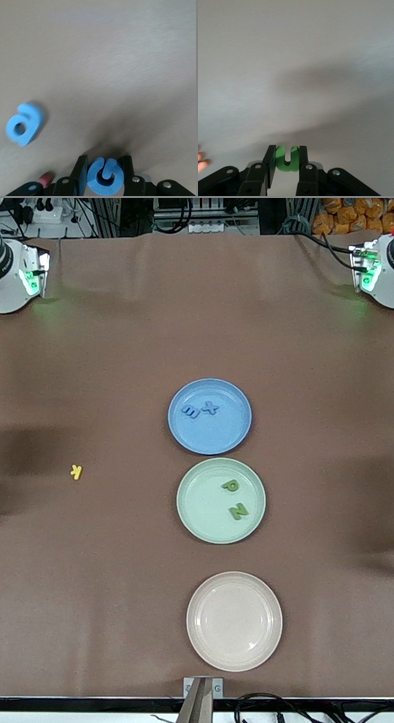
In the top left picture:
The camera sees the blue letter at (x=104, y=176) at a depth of 5.7 in.
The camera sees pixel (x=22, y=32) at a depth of 6.2 in.
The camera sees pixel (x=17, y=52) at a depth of 6.2 in.
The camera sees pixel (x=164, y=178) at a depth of 5.9 in.
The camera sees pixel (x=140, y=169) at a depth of 6.0 in.
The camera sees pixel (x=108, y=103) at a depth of 6.0 in.
